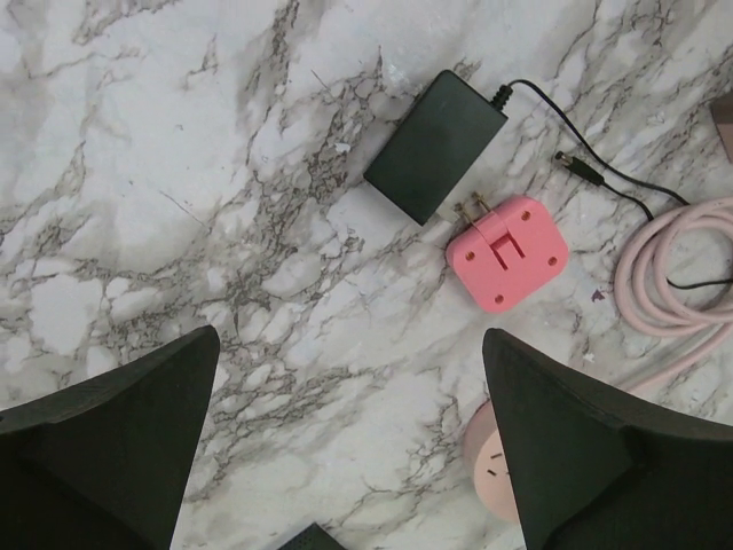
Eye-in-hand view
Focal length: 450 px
> vector from the fingertips to the black adapter, camera axes (x right, y up, z backward), in centimeters?
(4.1, 9.0, -8.9)
> Report the 3D vector pointing from the gripper's fingertips to the pink square plug. Axes: x right, y up, z backward. Units: centimeters.
(9.0, 3.6, -12.2)
